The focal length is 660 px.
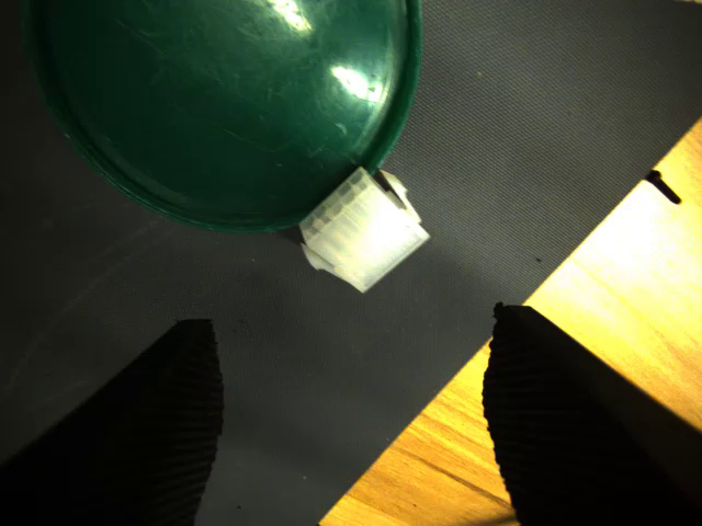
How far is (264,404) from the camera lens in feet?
0.646

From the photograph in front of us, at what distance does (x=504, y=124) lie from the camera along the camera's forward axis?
17.4 cm

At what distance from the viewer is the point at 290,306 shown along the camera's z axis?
186mm

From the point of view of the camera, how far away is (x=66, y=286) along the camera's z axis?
0.573 ft

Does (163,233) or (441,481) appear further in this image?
(441,481)

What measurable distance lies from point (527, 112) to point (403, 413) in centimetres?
9.7

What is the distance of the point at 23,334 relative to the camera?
7.02 inches

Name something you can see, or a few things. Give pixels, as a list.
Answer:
- green lid (221,104)
- white terminal (362,235)

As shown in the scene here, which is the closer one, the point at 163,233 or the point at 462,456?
the point at 163,233

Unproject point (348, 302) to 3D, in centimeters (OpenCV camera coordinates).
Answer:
(-0.1, 1.1, 18.7)

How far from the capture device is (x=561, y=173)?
18.2cm

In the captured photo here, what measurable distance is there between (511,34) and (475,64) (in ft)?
0.036

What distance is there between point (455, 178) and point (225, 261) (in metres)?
0.065

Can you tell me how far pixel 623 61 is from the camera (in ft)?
0.561

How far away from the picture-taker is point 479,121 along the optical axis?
0.173 metres

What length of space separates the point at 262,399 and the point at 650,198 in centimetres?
12.5

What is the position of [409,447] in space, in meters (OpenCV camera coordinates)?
(0.018, 0.059, 0.216)
